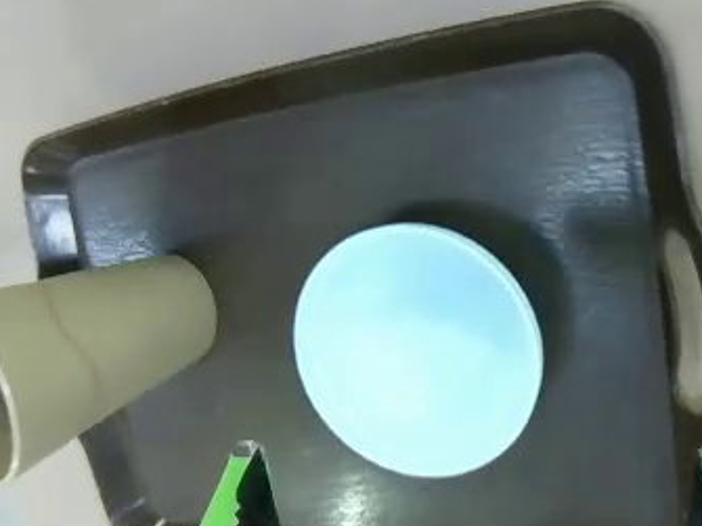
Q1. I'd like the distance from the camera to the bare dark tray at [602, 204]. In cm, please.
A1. 32.9 centimetres

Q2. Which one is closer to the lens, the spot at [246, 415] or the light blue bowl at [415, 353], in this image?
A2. the light blue bowl at [415, 353]

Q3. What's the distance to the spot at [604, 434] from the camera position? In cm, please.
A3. 35.1 centimetres

